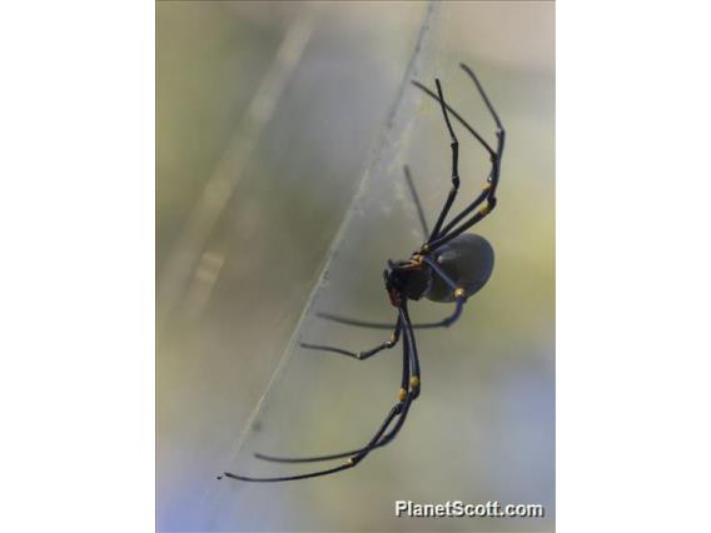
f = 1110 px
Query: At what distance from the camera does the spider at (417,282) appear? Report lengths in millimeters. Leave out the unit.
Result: 298
